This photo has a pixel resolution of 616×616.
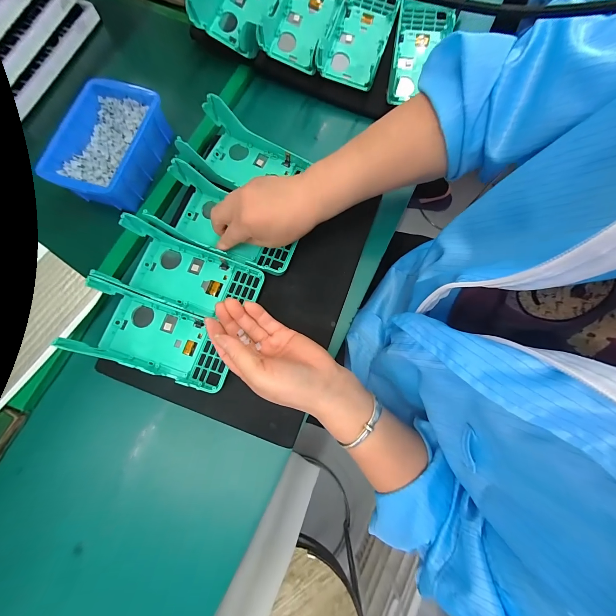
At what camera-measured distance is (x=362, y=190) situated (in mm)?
275

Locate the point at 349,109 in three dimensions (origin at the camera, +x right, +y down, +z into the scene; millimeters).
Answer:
(61, -294, 404)

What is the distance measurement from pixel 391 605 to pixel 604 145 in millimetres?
865

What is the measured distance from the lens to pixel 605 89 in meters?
0.179

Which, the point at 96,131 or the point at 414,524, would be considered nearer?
the point at 414,524

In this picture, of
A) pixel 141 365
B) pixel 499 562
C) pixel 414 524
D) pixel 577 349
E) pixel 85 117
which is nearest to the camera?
pixel 577 349

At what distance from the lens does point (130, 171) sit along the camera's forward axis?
1.067ft

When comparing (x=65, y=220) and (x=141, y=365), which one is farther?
(x=65, y=220)

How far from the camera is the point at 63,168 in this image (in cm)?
33.1

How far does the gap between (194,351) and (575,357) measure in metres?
0.325

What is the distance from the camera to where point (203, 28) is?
373 mm

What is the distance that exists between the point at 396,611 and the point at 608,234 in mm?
794

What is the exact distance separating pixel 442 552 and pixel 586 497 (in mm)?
150

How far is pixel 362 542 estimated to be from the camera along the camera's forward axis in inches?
34.82

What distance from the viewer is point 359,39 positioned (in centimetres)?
38.9

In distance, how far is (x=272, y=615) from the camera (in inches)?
19.52

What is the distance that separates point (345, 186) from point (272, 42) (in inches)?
11.51

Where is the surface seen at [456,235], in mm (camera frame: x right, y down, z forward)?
(135, -66, 248)

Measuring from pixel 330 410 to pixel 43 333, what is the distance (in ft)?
1.159

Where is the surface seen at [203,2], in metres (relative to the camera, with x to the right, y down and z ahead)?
(-0.135, -0.393, 0.353)

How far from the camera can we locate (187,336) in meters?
0.323

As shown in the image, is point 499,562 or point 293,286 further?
point 293,286

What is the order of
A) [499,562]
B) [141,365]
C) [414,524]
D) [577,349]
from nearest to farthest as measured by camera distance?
[577,349] → [499,562] → [414,524] → [141,365]
